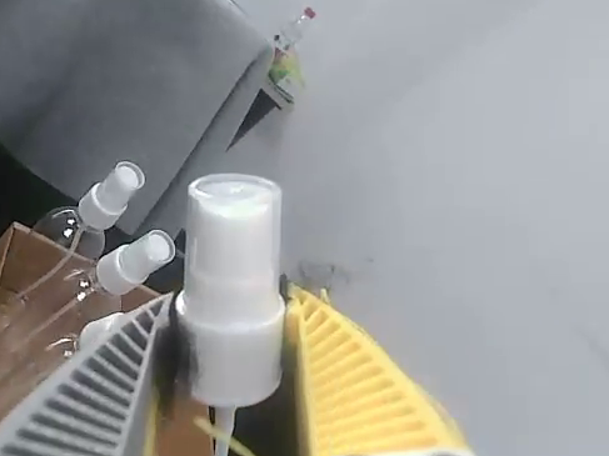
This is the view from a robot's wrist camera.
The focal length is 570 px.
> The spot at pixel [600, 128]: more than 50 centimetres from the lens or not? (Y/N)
Y
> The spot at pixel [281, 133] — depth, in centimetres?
The camera is 179.2 centimetres from the spot at pixel [281, 133].
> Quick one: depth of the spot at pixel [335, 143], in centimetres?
161.6 centimetres from the camera.
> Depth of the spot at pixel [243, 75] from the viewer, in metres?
I'd say 0.706 metres.
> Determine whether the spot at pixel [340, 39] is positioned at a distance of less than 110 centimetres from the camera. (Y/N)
N
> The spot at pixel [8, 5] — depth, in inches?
About 22.1 inches.
